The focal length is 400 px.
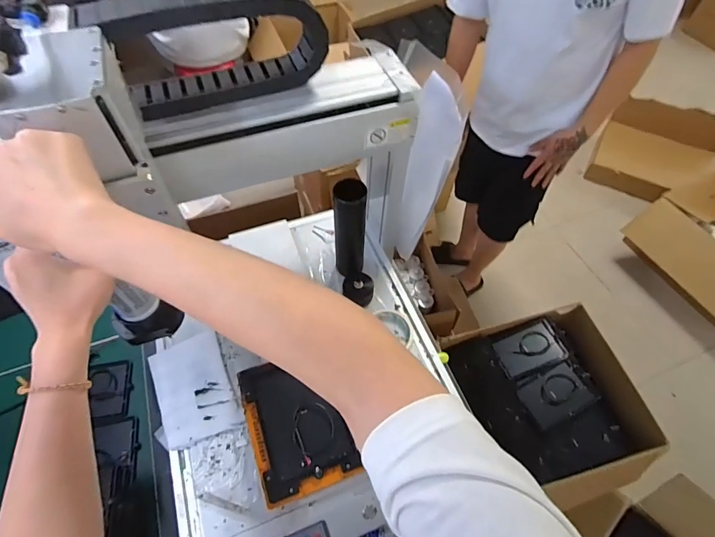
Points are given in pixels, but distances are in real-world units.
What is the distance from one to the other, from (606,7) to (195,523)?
128.3 centimetres

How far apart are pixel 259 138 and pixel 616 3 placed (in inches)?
35.54

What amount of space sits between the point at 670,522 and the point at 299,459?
1.407m

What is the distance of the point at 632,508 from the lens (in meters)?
1.249

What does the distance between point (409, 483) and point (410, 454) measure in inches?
0.56

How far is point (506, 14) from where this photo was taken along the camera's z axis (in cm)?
106.5

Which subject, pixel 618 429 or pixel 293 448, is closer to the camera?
pixel 293 448

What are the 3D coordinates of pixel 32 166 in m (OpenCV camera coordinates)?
(-0.230, -0.072, 0.282)

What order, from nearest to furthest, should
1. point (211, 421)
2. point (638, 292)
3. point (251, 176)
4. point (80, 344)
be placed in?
point (80, 344) → point (251, 176) → point (211, 421) → point (638, 292)

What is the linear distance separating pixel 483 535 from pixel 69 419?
0.340 metres

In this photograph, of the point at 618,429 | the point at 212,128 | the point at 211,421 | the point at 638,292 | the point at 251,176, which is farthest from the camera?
the point at 638,292

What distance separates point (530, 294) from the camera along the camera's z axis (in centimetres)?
226.0

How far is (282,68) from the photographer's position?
0.525 metres

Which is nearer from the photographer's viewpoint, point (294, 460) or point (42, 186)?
point (42, 186)

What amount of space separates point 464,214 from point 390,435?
1787 millimetres

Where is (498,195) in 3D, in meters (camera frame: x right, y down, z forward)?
(0.509, -0.263, 1.445)

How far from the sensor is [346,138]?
56.4 centimetres

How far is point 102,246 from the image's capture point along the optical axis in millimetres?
267

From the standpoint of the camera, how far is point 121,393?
2.756 feet

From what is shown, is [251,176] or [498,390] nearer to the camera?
[251,176]

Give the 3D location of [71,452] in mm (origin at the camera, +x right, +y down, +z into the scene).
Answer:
(-240, 154, 335)

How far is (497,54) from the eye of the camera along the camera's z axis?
3.744ft

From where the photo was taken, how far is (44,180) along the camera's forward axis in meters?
0.277
